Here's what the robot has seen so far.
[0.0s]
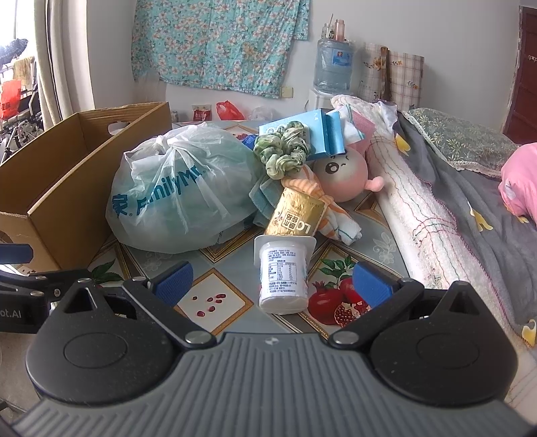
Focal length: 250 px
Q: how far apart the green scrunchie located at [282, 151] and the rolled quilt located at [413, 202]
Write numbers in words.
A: Twenty centimetres
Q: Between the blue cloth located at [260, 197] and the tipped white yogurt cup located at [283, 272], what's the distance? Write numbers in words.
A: Twelve centimetres
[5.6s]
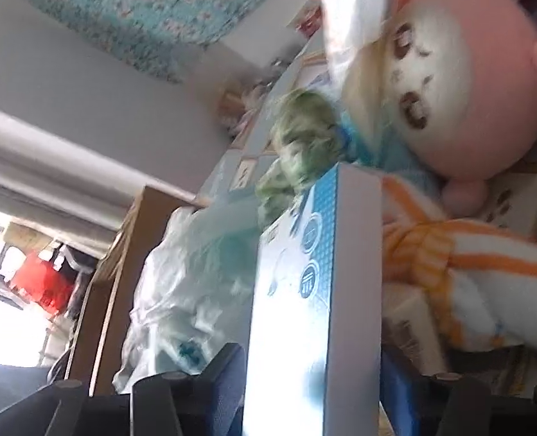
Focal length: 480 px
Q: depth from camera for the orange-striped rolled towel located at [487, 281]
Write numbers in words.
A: Sixteen centimetres
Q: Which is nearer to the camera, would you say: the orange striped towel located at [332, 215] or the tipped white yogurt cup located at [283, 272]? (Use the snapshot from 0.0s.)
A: The tipped white yogurt cup
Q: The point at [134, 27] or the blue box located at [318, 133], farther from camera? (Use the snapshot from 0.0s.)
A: The point at [134, 27]
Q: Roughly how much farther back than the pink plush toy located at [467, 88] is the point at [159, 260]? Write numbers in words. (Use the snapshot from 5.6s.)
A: Thirteen centimetres
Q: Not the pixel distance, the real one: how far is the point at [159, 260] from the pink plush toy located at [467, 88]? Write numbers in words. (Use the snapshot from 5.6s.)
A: Twenty-two centimetres
